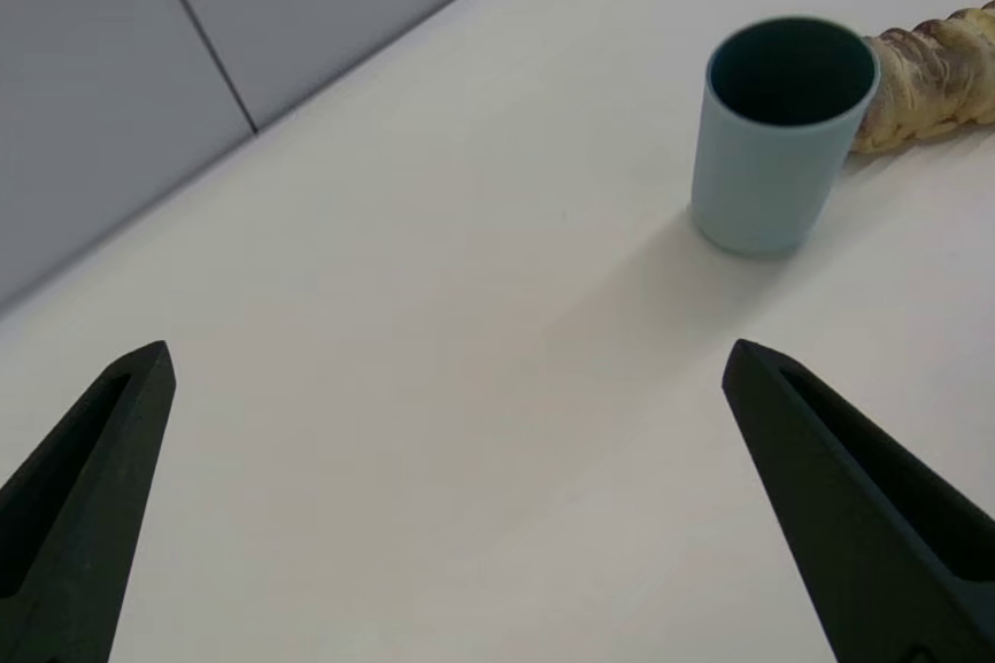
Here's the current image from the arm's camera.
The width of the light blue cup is 3 inches.
